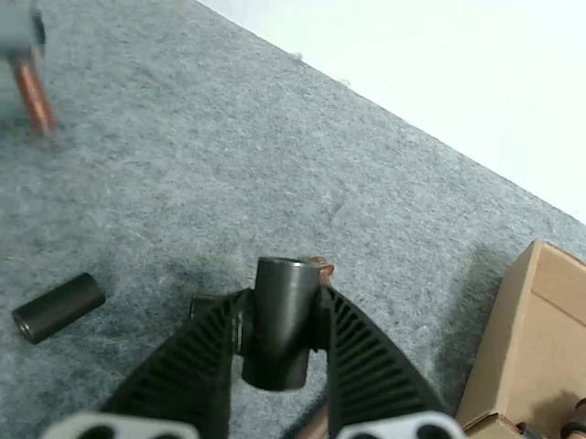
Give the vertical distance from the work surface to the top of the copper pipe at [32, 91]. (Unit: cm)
10.1 centimetres

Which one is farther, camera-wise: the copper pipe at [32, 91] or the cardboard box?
The cardboard box

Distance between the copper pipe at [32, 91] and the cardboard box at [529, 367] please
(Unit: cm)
29.9 centimetres

